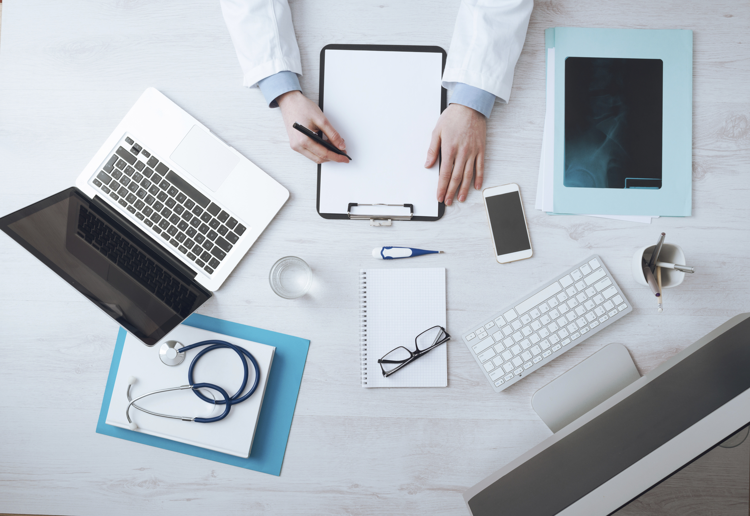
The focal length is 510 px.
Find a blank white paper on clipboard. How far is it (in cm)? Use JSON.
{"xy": [381, 130], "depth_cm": 92.3}
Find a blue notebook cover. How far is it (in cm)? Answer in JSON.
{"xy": [268, 411], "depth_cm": 91.2}
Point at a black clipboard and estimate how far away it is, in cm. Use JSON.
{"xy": [321, 104], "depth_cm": 93.1}
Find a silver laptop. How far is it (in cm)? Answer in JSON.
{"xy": [184, 187], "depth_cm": 91.3}
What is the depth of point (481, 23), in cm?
89.4
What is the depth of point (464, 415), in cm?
91.0
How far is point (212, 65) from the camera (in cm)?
94.5
